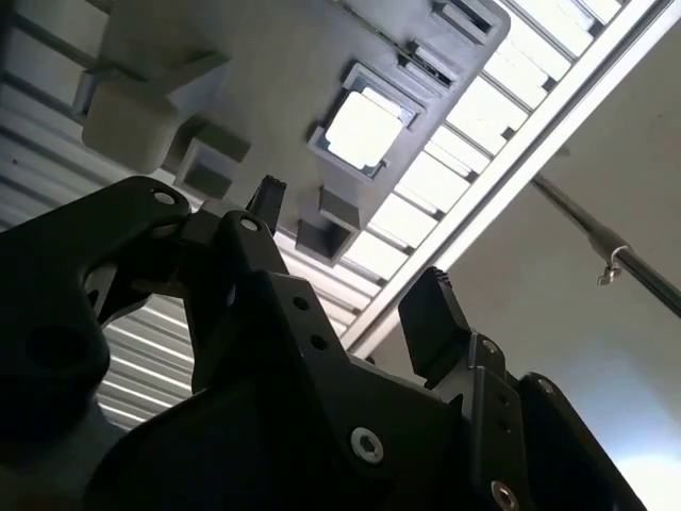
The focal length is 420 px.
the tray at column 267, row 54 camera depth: 27.1 centimetres
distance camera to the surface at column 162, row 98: 16.5 centimetres
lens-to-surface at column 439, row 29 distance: 26.4 centimetres
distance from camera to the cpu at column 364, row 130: 28.3 centimetres
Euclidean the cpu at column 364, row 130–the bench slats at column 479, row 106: 8.6 centimetres
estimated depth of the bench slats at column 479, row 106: 29.7 centimetres
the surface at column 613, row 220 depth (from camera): 128.3 centimetres
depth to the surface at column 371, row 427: 6.6 centimetres
